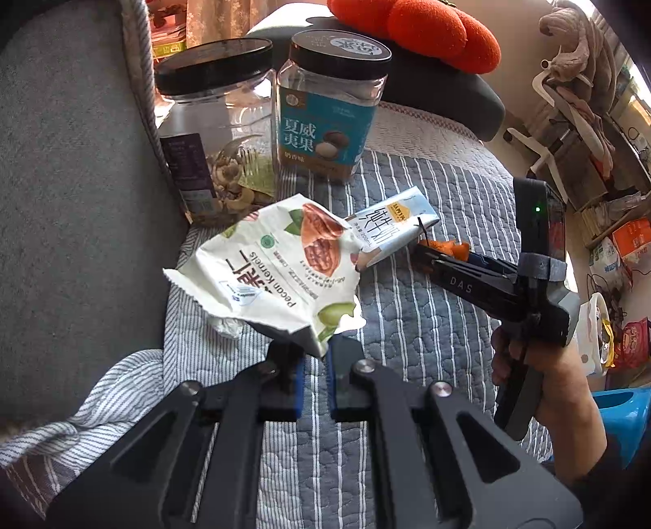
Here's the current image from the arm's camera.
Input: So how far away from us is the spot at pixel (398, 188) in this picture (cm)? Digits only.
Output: 29.4
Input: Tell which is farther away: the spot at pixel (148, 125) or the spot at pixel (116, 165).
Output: spot at pixel (148, 125)
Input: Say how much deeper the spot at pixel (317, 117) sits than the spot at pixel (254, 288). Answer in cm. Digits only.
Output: 10.9
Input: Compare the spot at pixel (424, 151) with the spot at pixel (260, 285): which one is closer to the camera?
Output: spot at pixel (260, 285)
